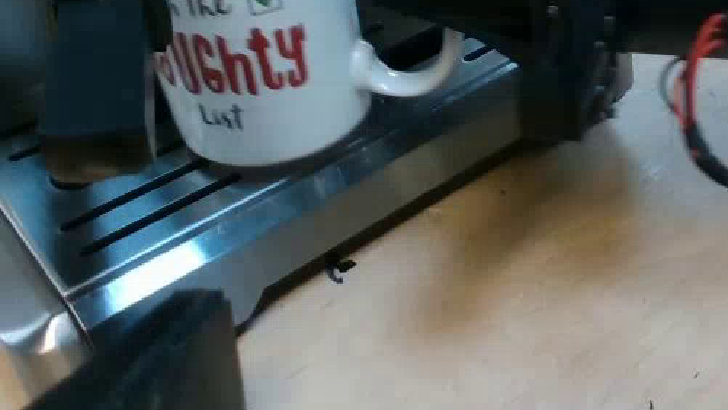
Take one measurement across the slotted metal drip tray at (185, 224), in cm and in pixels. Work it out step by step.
Actual span ≈ 20.1 cm
Edge pixels: (27, 247), (494, 152)
Apparent span = √((494 − 27)² + (247 − 152)²) = 477 px
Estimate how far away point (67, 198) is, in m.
0.34
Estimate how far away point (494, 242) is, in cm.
41.3
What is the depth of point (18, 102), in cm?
36.7
